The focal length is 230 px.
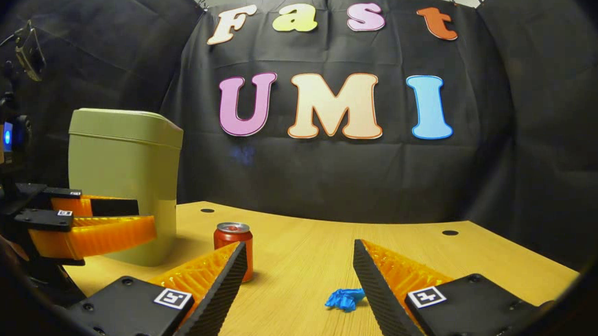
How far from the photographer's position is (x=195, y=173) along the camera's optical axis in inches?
41.79

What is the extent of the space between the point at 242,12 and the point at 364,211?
4.717ft

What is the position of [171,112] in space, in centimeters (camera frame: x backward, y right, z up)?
(-112.3, -79.4, 36.8)

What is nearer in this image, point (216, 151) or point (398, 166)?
point (398, 166)

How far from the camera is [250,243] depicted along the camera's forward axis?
0.336m

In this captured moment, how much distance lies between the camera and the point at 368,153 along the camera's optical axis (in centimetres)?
78.0

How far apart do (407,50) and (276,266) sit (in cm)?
101.4

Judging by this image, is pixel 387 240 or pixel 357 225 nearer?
pixel 387 240

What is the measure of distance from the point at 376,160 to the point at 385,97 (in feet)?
0.943

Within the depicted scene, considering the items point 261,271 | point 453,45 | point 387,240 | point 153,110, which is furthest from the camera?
point 153,110

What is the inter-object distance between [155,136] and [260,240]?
1.394 feet

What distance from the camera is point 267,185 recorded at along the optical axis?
3.038 ft

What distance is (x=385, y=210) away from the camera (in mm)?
771

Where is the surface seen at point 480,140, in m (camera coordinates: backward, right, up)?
(-0.632, 0.727, 0.098)

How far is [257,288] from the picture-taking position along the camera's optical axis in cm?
31.7

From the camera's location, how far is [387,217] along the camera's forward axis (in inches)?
30.32

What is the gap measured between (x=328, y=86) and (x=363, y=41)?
311 mm

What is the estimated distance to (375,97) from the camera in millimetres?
767

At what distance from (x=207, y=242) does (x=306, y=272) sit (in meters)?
0.284

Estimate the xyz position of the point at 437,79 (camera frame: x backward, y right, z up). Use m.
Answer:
(-0.680, 0.568, 0.393)

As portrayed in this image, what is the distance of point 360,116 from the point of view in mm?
781

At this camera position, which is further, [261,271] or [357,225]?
[357,225]

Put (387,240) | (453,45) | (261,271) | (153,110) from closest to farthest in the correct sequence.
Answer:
(261,271) → (387,240) → (453,45) → (153,110)
